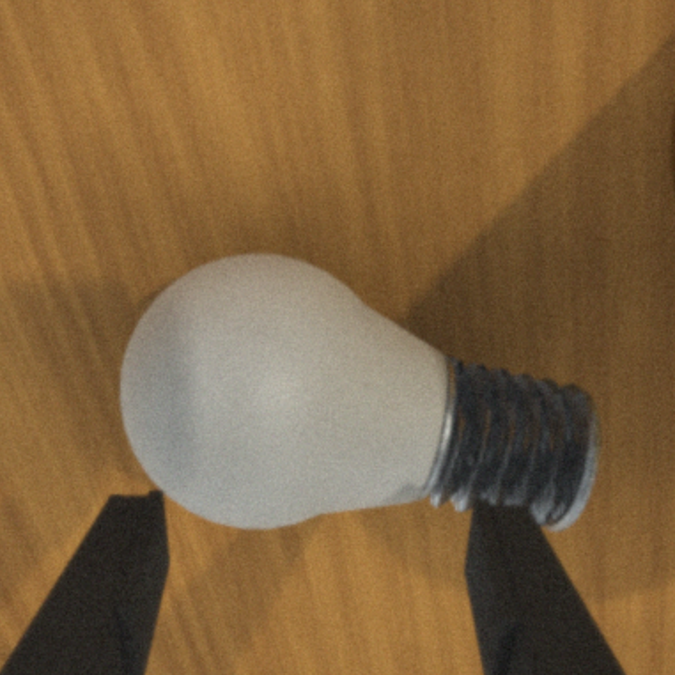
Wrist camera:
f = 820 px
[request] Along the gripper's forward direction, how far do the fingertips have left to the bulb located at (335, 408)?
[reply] Something like 1.3 centimeters.
